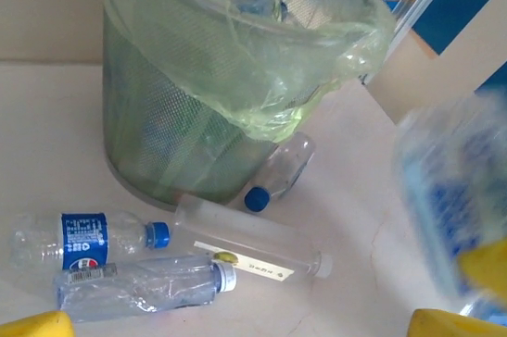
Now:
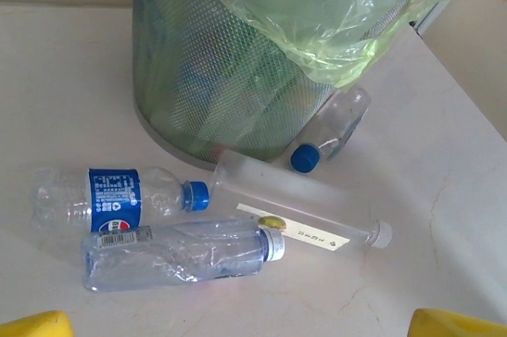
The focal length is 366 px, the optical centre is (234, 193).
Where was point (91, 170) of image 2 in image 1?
[63, 215]
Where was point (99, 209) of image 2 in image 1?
[70, 249]
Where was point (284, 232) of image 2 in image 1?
[236, 266]
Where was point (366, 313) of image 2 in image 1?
[311, 336]
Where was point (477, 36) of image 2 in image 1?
[412, 87]
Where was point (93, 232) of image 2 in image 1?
[64, 270]
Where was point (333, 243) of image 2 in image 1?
[280, 275]
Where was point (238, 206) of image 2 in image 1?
[195, 244]
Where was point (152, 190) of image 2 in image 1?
[118, 231]
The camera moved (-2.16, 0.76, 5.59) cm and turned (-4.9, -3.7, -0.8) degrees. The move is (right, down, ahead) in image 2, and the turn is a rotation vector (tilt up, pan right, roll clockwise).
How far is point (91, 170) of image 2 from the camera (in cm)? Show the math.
In image 1: (63, 215)
Lens distortion: small
Corrected for the turn = (63, 215) rotated by (4.9, 3.7, 0.8) degrees = (91, 181)
Shift in y = 181 - 170 = 11 px
Pixels from centre = 181 - 193 = -12 px
Depth = (focal length * move down - pixels from centre * move ahead) / shift = (366 * 0.76 - (-12) * 5.59) / 11 = (278.16 - (-67.08)) / 11 = 345.24 / 11 = 31.4 cm
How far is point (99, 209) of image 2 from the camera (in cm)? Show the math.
In image 1: (70, 249)
Lens distortion: small
Corrected for the turn = (70, 249) rotated by (4.9, 3.7, 0.8) degrees = (98, 214)
Shift in y = 214 - 209 = 5 px, too small to triangulate
Depth by eye ~ 30.4 cm
